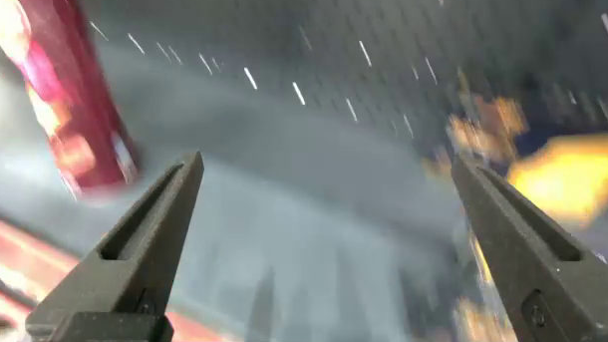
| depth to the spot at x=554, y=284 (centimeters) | 7.2 |
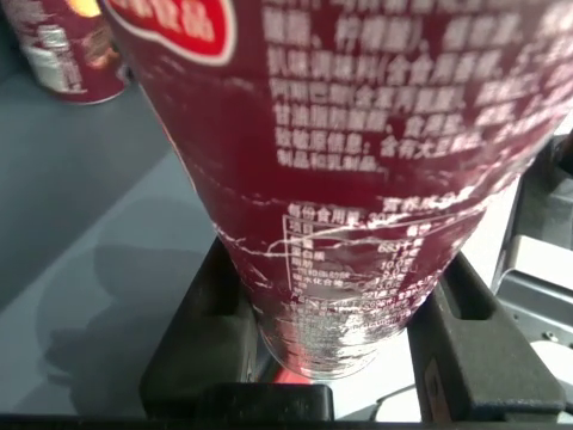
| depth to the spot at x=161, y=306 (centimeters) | 22.1 |
